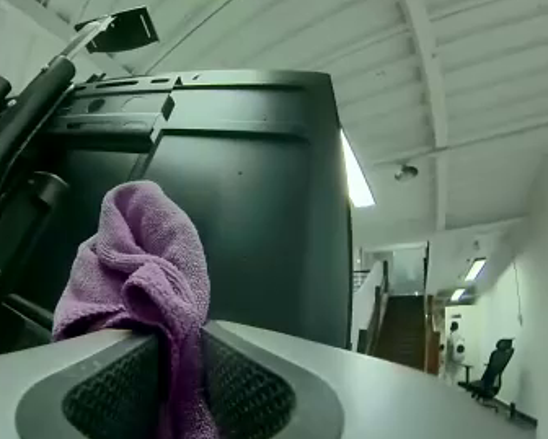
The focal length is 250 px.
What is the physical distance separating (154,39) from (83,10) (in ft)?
4.972

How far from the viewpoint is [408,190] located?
3.041 metres

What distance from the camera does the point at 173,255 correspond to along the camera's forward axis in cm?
11.1

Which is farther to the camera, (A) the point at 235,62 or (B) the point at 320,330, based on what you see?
(A) the point at 235,62

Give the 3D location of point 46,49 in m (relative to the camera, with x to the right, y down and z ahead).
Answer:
(-1.887, -1.535, 1.244)

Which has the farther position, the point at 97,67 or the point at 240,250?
the point at 97,67

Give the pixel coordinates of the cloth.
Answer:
(147, 281)

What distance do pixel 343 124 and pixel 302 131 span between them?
79.51 inches

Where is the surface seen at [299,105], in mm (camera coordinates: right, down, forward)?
(51, -191, 409)

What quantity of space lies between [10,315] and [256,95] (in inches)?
20.25

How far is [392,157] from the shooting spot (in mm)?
2527

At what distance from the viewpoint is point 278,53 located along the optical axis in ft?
5.138

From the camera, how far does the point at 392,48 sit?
149.9 centimetres

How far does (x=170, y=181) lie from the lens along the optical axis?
31.0 centimetres

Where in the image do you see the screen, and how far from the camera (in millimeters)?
(234, 198), 307 millimeters

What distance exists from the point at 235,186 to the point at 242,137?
91mm

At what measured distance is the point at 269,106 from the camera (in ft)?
1.317

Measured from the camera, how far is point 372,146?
2.398 meters
